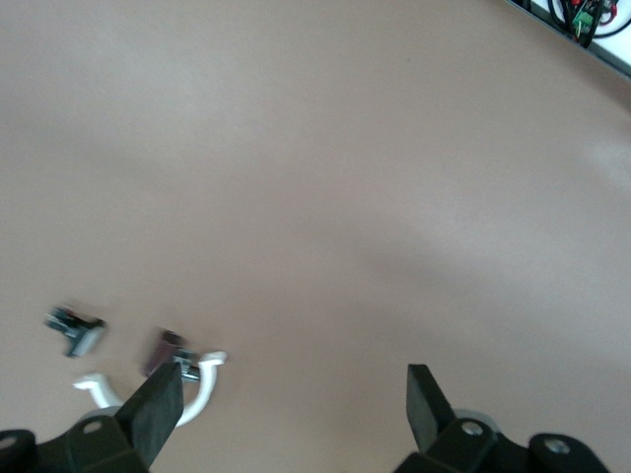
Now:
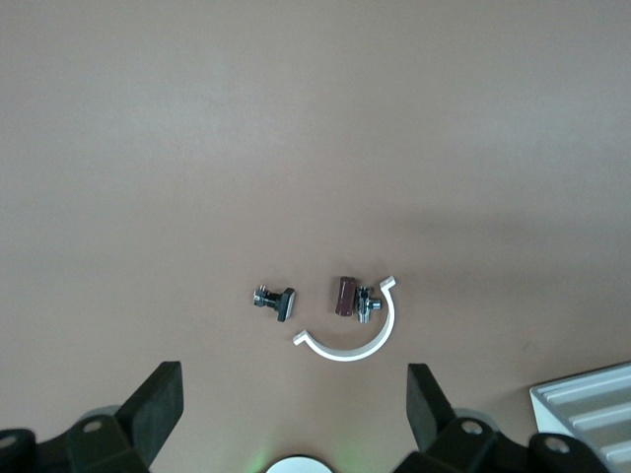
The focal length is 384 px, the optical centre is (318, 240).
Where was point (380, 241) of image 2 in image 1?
[225, 309]
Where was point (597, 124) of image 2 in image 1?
[495, 279]
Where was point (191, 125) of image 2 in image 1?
[48, 85]
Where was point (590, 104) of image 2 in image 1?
[495, 256]
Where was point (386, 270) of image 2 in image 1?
[220, 342]
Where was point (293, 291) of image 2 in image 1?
[103, 325]
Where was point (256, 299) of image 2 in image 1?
[52, 320]
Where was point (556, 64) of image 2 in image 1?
[479, 202]
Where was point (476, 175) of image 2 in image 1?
[356, 281]
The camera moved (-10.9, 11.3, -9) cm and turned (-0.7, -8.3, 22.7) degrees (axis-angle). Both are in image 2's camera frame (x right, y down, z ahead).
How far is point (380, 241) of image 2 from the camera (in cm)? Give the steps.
Same point in image 1: (225, 309)
Lens distortion: small
Without the rotation = (225, 309) rotated by (0.7, 8.3, -22.7) degrees = (313, 322)
Disparity in y = 322 - 241 = 81 px
Pixels from centre = 322 - 240 = 82 px
Depth = (focal length * move down - pixels from centre * move ahead) / disparity = (384 * 11.3 - 82 * (-9)) / 81 = (4339.2 - (-738)) / 81 = 5077.2 / 81 = 62.7 cm
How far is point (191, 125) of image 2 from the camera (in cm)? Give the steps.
Same point in image 1: (48, 85)
Lens distortion: small
Without the rotation = (48, 85) rotated by (0.7, 8.3, -22.7) degrees = (87, 190)
Disparity in x = 87 - 191 = -104 px
Pixels from centre = 87 - 318 = -231 px
Depth = (focal length * move right - pixels from centre * move ahead) / disparity = (384 * (-10.9) - (-231) * (-9)) / (-104) = (-4185.6 - 2079) / (-104) = -6264.6 / (-104) = 60.2 cm
